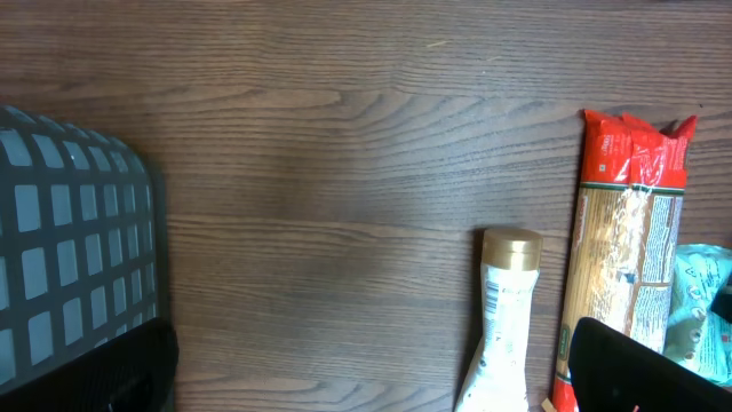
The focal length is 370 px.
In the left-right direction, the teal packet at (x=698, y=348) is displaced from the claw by twenty-nine centimetres right.
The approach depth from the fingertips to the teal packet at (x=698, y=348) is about seventeen centimetres.
